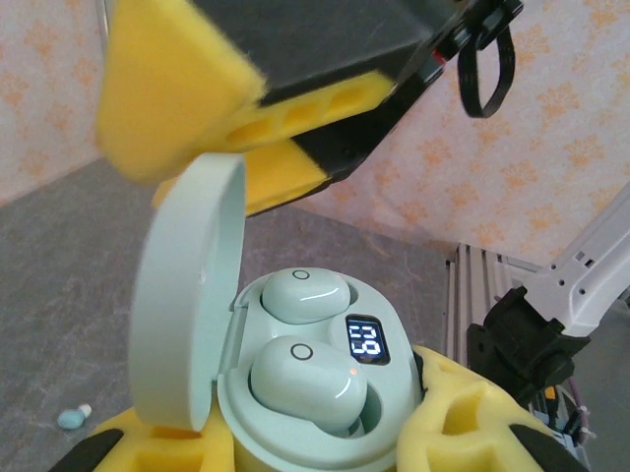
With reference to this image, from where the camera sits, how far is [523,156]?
2.058ft

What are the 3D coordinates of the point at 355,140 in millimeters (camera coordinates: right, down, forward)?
(18, -38, 154)

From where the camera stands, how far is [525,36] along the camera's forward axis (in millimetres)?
545

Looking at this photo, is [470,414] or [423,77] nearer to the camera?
[470,414]

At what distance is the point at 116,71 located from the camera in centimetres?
7.5

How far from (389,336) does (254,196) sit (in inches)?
3.04

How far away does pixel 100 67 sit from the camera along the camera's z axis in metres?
0.733

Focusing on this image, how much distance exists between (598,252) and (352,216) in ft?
1.561

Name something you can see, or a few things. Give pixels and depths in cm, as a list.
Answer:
- open charging case [305, 451]: 6.0 cm
- lit display [364, 339]: 8.2 cm

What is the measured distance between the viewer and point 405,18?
0.074 m

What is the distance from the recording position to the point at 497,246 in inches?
28.38

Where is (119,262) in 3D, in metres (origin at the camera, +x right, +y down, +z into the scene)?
(-0.275, 0.036, 0.555)

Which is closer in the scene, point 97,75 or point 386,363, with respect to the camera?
point 386,363

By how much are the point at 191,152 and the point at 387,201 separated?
68.9cm

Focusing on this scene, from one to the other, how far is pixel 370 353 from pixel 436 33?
68mm

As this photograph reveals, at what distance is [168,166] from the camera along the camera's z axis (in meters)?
0.080

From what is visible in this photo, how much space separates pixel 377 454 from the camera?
0.062m

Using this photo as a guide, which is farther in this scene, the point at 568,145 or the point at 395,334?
the point at 568,145
